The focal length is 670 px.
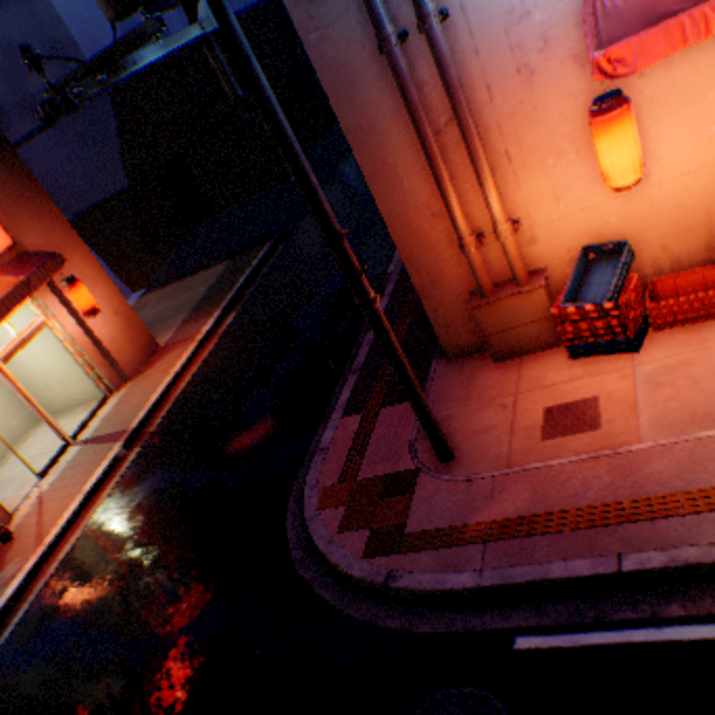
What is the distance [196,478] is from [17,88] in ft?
50.7

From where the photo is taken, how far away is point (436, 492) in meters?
8.05

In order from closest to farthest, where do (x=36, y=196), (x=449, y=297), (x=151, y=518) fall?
1. (x=449, y=297)
2. (x=151, y=518)
3. (x=36, y=196)

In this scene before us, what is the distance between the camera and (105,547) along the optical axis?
11.2 metres

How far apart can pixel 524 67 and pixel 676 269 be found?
10.5ft

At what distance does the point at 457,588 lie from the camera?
6.62 meters

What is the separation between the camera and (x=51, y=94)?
497 cm

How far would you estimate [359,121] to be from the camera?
9010mm

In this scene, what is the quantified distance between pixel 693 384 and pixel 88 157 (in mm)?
19751

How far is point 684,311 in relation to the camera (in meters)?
8.51

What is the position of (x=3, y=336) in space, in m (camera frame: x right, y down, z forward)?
(-8.79, -0.38, 16.87)

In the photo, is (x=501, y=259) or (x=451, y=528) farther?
(x=501, y=259)

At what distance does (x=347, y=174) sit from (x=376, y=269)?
35.0 ft

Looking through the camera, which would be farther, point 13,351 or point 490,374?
point 13,351

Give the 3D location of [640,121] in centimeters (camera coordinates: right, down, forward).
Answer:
(326, -260, 823)

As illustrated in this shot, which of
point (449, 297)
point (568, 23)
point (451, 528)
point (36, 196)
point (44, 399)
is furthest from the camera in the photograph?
point (44, 399)

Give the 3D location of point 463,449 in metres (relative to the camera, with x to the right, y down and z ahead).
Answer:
(1.38, 1.24, 8.55)

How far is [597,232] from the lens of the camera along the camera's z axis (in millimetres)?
9003

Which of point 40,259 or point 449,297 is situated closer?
point 449,297

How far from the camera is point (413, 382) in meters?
7.96

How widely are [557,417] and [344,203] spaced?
15605 millimetres

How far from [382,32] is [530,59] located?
169 cm

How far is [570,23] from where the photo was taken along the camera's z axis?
7.91m
